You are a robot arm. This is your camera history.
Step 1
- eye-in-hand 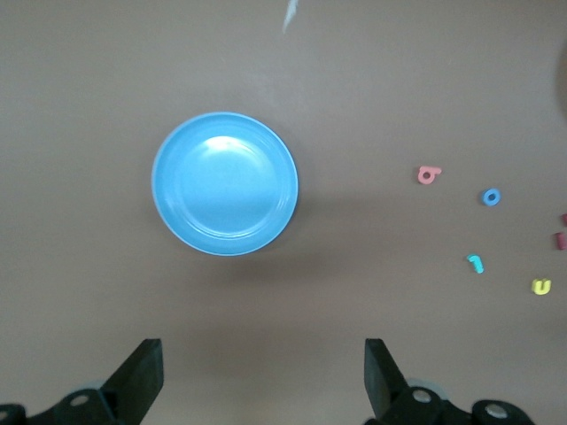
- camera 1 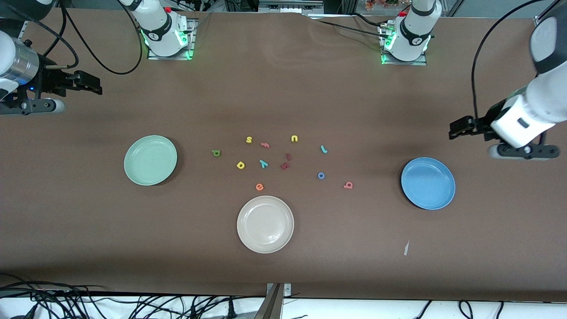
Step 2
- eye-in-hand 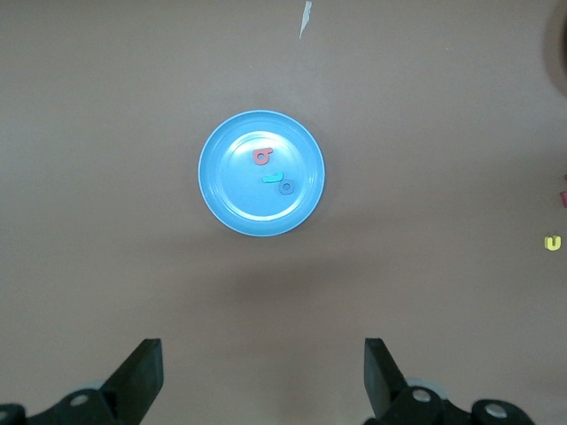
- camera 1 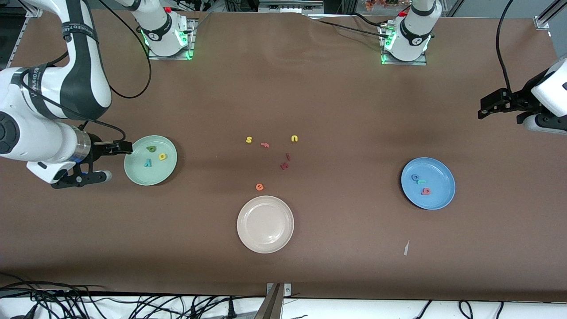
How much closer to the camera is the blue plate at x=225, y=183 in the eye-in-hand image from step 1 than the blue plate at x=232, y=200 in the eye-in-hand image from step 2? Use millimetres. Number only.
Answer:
74
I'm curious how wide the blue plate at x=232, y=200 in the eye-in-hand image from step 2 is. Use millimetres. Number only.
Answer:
198
